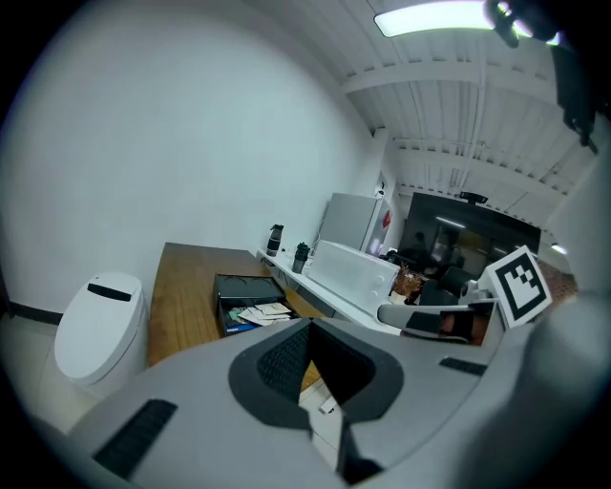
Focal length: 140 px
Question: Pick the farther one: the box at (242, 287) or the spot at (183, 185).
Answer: The spot at (183, 185), it's more distant.

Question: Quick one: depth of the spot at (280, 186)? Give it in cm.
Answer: It's roughly 112.5 cm from the lens.

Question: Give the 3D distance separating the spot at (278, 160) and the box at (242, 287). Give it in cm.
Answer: ~99.0 cm

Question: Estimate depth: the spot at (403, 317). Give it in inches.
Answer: 5.0 in.

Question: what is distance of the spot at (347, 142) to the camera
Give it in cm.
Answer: The spot at (347, 142) sits about 146.9 cm away.

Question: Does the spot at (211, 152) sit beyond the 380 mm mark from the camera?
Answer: Yes

